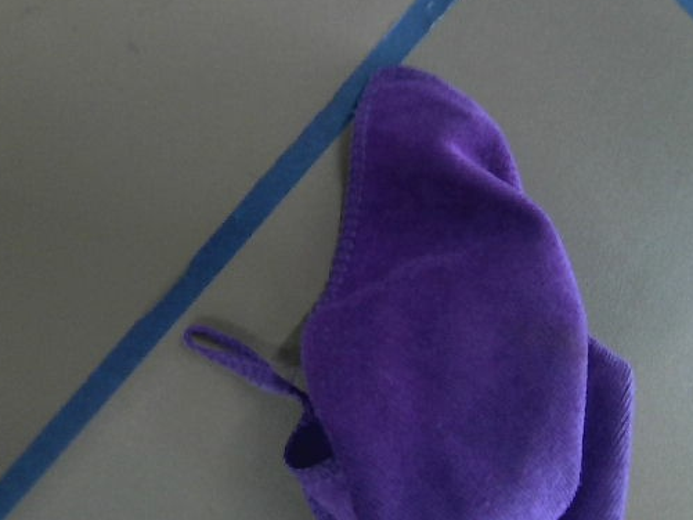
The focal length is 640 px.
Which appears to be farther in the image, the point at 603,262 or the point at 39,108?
the point at 603,262

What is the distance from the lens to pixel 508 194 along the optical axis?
22.3 centimetres

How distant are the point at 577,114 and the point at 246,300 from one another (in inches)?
5.70

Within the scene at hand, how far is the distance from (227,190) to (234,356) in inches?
2.44

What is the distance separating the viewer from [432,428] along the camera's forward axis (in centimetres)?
21.2

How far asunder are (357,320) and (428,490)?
60 millimetres

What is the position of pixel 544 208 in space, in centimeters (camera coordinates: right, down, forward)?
(7.6, -2.0, 24.7)

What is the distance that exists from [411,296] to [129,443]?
0.392ft

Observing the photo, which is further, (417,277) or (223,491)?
(223,491)

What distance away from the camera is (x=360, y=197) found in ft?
0.76

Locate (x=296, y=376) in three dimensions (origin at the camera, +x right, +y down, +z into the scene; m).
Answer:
(-0.019, 0.044, 0.243)

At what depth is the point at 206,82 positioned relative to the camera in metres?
0.23

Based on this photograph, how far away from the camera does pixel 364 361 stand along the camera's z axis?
8.56 inches

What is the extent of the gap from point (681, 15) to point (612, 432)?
0.527ft

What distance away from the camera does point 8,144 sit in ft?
0.74

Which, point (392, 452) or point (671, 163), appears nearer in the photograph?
point (392, 452)

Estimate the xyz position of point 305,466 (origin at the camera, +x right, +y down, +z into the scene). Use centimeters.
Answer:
(-1.4, 7.2, 22.3)

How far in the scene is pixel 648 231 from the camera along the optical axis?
253 millimetres

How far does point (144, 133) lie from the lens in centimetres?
23.0

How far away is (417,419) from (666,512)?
13.0 cm

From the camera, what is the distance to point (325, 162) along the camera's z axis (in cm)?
23.7
